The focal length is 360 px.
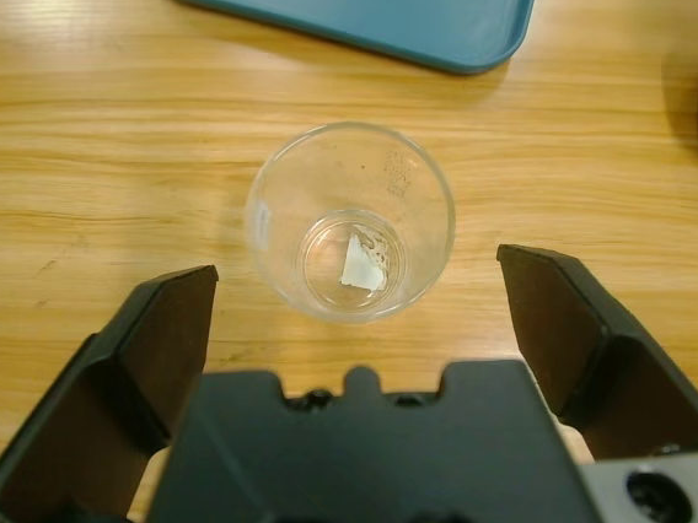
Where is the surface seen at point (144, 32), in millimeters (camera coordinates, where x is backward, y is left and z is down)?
(-240, 128, -143)

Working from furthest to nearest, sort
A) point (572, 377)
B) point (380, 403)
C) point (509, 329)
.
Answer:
1. point (509, 329)
2. point (572, 377)
3. point (380, 403)

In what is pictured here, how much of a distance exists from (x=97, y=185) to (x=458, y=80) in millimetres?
224

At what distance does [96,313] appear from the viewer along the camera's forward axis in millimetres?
202

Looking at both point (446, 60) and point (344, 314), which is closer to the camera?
point (344, 314)

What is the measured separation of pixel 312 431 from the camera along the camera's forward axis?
0.157ft

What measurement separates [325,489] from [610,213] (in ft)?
0.779

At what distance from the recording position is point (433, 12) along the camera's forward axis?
0.785 feet

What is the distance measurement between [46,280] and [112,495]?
0.188 m

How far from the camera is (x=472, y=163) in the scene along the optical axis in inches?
8.65

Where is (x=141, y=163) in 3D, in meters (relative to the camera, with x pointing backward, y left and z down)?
(-0.221, 0.121, -0.057)

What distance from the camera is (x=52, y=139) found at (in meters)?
0.225

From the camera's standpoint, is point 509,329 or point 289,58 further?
point 289,58

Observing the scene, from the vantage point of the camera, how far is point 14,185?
21.9cm

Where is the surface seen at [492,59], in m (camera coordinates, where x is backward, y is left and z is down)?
(-0.223, -0.084, -0.118)

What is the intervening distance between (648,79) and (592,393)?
0.821 ft

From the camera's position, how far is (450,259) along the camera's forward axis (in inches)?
8.16

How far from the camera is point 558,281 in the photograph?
86 mm

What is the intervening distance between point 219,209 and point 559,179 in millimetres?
200

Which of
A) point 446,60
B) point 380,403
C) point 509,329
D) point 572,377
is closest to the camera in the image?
point 380,403

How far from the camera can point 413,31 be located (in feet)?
0.775

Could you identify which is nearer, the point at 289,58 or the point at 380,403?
the point at 380,403

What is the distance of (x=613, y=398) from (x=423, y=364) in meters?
0.126
